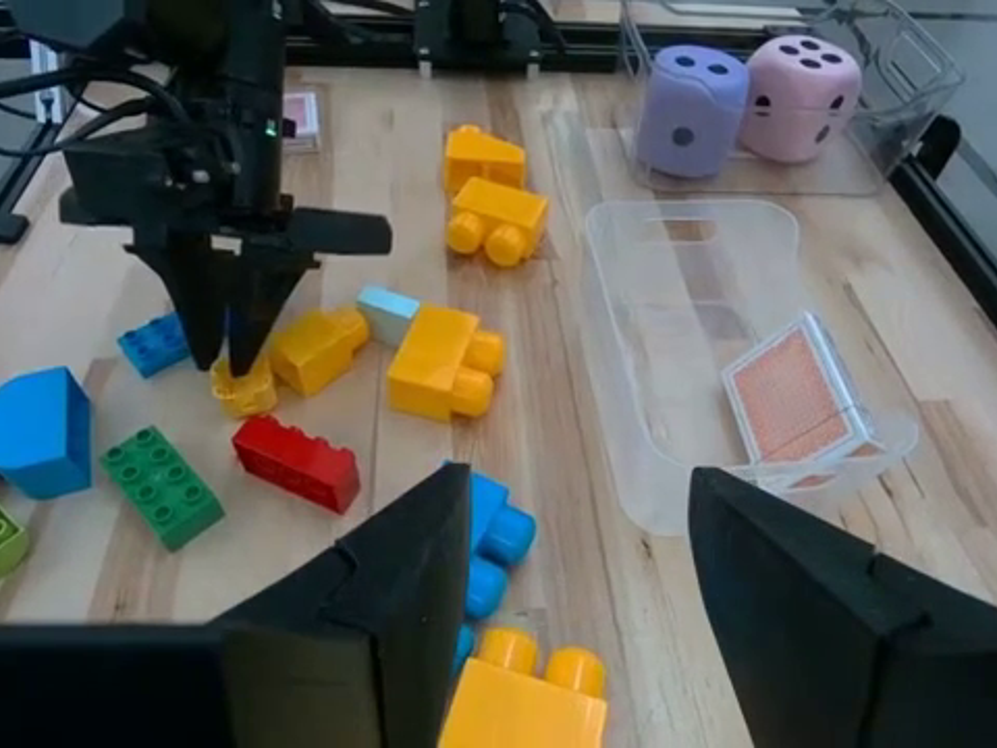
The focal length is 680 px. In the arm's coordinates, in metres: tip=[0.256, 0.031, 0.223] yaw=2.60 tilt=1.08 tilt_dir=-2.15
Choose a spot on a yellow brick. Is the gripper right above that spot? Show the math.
Yellow brick: pixel (314, 350)
Going straight down, the gripper lands: below the image
Gap right in the image ≈ -0.117 m
Gap up in the image ≈ 0.216 m
Image right, in the arm's axes = (cos(yaw), sin(yaw)) = (cos(2.60), sin(2.60)) = (-0.857, 0.516)
Image up, in the arm's axes = (-sin(yaw), cos(yaw)) = (-0.516, -0.857)
Move = gap right × image right + gap up × image up = -0.117 × (-0.857, 0.516) + 0.216 × (-0.516, -0.857) = (-0.011, -0.245) m
Goal = tip + move = (0.256, 0.031) + (-0.011, -0.245) = (0.245, -0.214) m
Length of the move = √((-0.011)² + (-0.245)²) = 0.245 m
Lined up (within 0.02 m)? 0.245 ≥ 0.02, so no
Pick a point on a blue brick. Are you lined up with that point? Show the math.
Blue brick: pixel (28, 445)
Going straight down, the gripper lands: below the image
Gap right in the image ≈ -0.246 m
Gap up in the image ≈ 0.140 m
Image right, in the arm's axes = (cos(yaw), sin(yaw)) = (cos(2.60), sin(2.60)) = (-0.857, 0.516)
Image up, in the arm's axes = (-sin(yaw), cos(yaw)) = (-0.516, -0.857)
Move = gap right × image right + gap up × image up = -0.246 × (-0.857, 0.516) + 0.140 × (-0.516, -0.857) = (0.139, -0.247) m
Goal = tip + move = (0.256, 0.031) + (0.139, -0.247) = (0.395, -0.216) m
Length of the move = √(0.139² + (-0.247)²) = 0.283 m
Lined up (within 0.02 m)? 0.283 ≥ 0.02, so no
